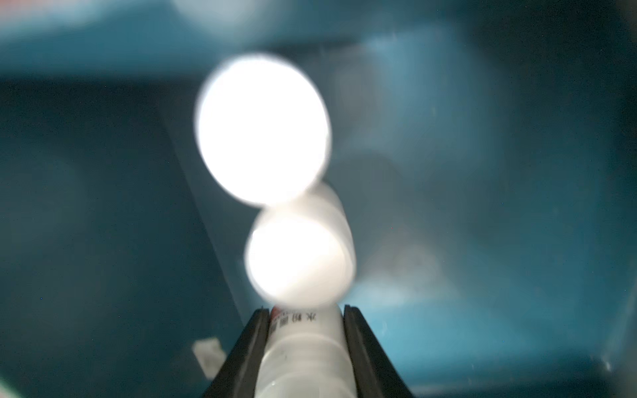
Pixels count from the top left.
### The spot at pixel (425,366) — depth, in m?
Estimated at 0.132 metres.

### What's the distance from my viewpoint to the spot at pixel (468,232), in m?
0.102 metres from the camera.

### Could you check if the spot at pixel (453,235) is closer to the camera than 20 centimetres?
yes

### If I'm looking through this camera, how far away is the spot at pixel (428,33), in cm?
Its depth is about 7.6 centimetres.

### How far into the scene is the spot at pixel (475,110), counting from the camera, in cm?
Maybe 8.4 centimetres.

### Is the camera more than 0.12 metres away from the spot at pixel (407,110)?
no

